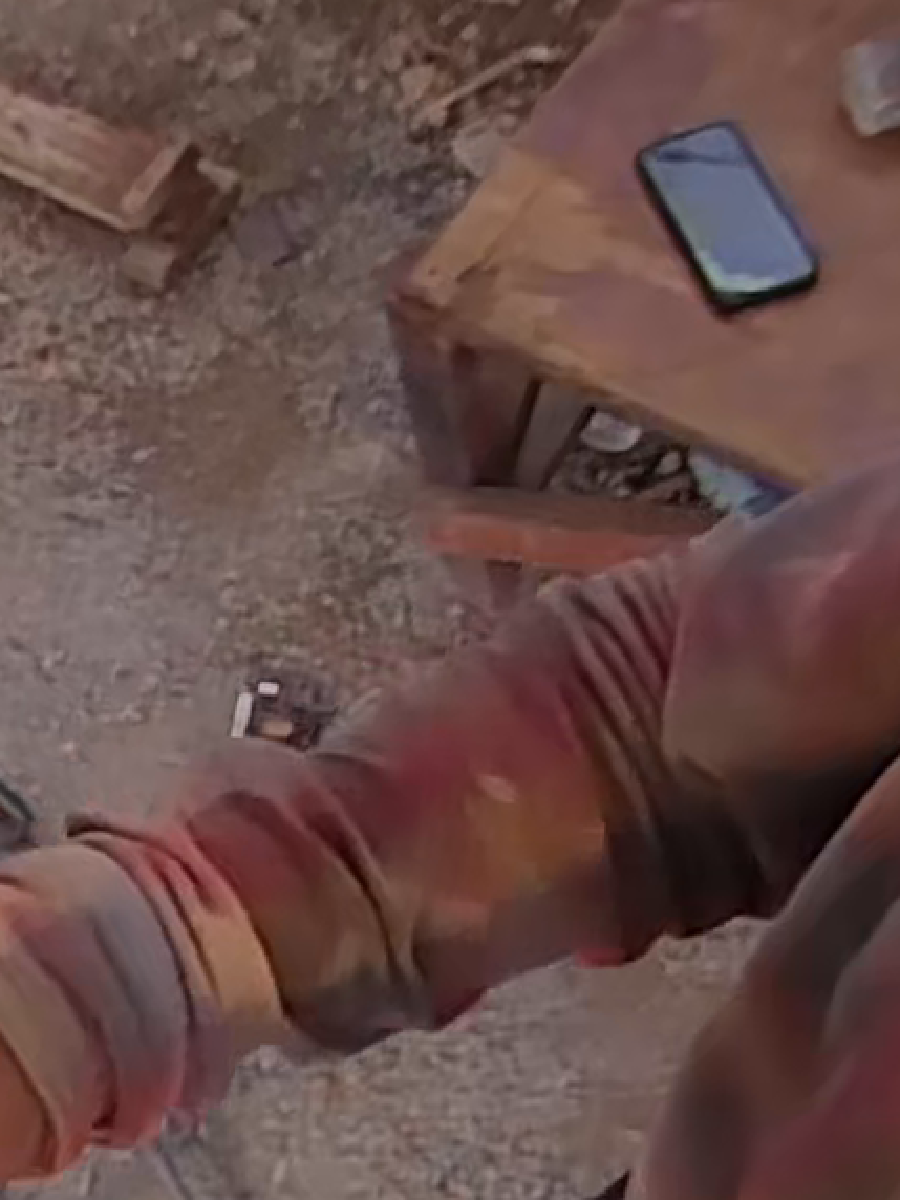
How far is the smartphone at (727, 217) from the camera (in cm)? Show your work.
Opposite edges: (678, 131), (775, 302)
Real span across the line of sight ≈ 13.9 cm
Span in pixels = sqrt((775 - 678)^2 + (302 - 131)^2) = 197 px
Focal length ≈ 1610 px
Depth = focal length * real span / span in pixels = 1610 * 13.9 / 197 = 113.6 cm
